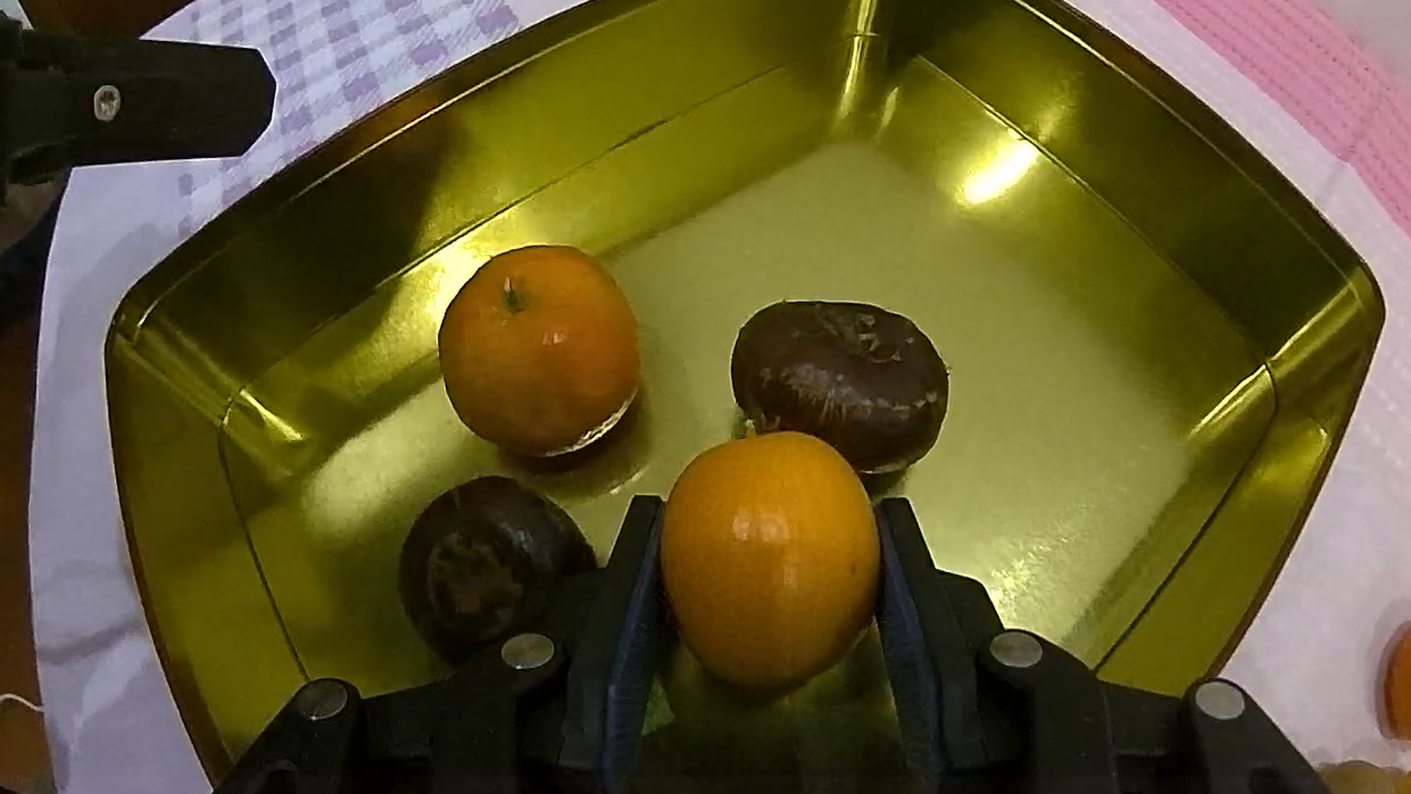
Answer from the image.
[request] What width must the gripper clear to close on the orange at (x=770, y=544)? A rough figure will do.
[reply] 3 cm
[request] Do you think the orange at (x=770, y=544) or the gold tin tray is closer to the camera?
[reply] The orange
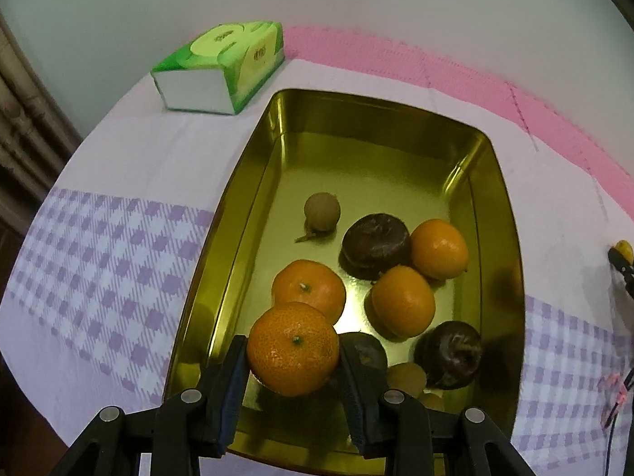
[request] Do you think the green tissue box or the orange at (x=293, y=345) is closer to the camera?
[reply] The orange
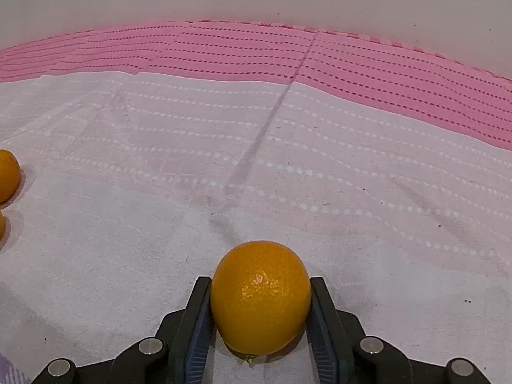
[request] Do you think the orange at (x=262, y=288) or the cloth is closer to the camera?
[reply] The orange
